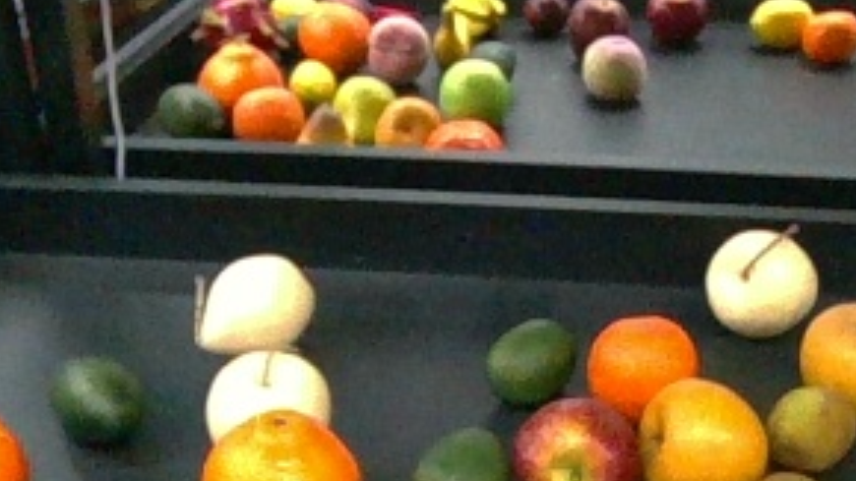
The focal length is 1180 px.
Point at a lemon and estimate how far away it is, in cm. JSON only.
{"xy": [780, 16], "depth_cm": 159.2}
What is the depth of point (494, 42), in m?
1.52
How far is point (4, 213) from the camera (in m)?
1.13
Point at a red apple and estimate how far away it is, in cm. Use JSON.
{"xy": [571, 450], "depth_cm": 75.9}
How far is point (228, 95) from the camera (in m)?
1.41
